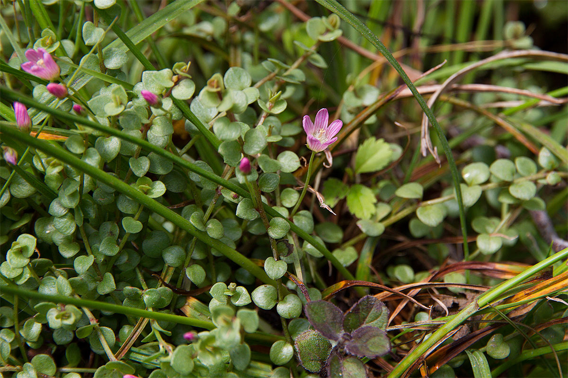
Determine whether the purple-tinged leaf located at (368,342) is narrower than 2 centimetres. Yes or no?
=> yes
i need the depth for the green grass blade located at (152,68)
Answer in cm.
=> 16.2 centimetres
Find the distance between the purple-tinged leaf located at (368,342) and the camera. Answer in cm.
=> 15.0 centimetres
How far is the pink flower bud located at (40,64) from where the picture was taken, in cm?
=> 14.6 centimetres
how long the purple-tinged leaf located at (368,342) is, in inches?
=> 0.5 inches
